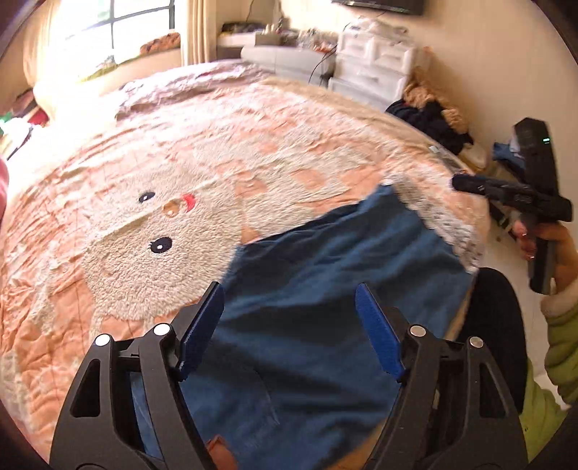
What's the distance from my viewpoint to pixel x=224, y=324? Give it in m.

0.175 m

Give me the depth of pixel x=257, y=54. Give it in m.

1.597 m

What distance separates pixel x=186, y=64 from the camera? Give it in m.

1.822 m

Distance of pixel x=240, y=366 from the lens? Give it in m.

0.151 m

